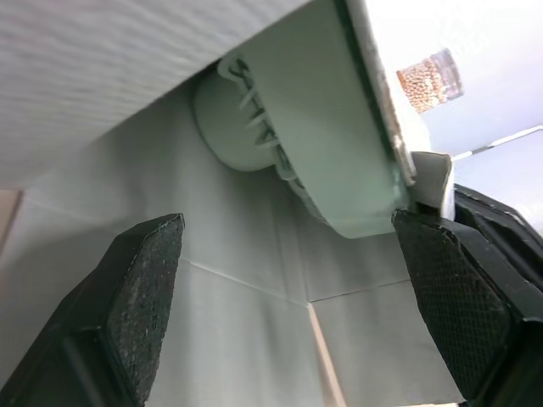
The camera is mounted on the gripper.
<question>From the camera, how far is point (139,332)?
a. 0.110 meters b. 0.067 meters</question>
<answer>b</answer>
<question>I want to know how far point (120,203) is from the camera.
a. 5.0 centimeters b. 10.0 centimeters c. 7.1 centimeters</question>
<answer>b</answer>
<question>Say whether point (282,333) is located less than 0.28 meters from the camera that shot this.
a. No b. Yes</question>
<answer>b</answer>
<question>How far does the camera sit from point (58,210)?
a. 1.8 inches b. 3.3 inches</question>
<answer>b</answer>
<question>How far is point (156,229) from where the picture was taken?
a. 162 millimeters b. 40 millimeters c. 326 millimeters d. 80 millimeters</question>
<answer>d</answer>
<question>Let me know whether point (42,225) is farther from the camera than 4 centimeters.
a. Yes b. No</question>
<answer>a</answer>
